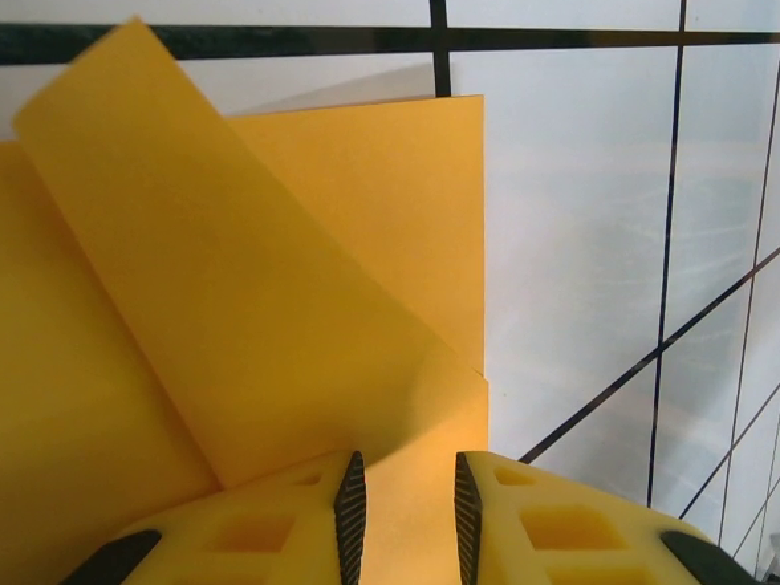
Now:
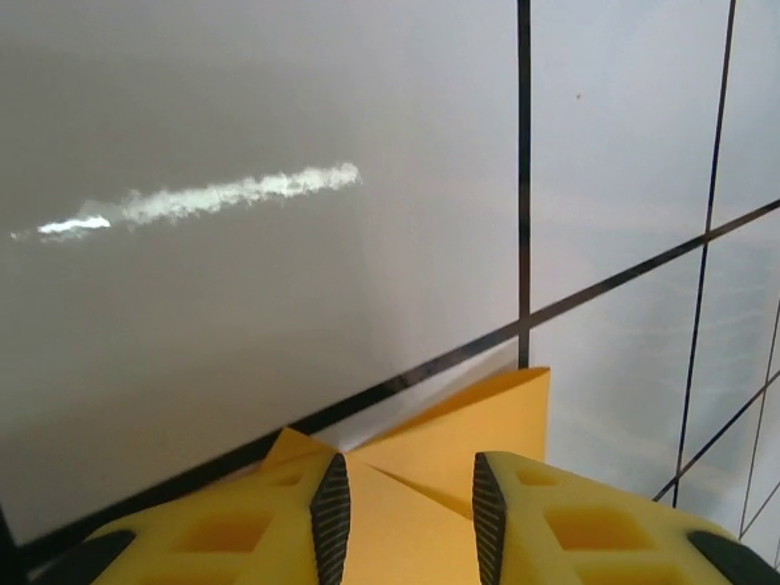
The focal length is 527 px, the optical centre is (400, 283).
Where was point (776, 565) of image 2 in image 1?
[769, 492]
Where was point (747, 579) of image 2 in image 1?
on the gripper
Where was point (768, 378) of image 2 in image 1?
[757, 262]
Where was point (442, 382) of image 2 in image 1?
[315, 76]
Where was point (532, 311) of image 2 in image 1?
[451, 24]
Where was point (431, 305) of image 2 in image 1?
out of view
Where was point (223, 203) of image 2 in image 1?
out of view
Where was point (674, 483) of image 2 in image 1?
[657, 356]
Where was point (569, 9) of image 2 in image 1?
out of view
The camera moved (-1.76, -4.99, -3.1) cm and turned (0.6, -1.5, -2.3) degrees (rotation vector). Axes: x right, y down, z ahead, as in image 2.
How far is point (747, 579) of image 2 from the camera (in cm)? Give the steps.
Match in image 1: it moves with the camera, so can't triangulate
Depth ≈ 5.4 cm
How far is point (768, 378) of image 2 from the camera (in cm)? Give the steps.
Match in image 1: (757, 262)
Lens distortion: small
Without the rotation = (757, 262) rotated by (-0.6, 1.5, 2.3) degrees = (778, 282)
Parallax in y = 282 - 378 = -96 px
Pixels from centre = 282 - 283 = -1 px
Depth = (focal length * move down - pixels from centre * move ahead) / parallax = (527 * (-4.99) - (-1) * (-3.1)) / (-96) = (-2629.73 - 3.1) / (-96) = -2632.83 / (-96) = 27.4 cm
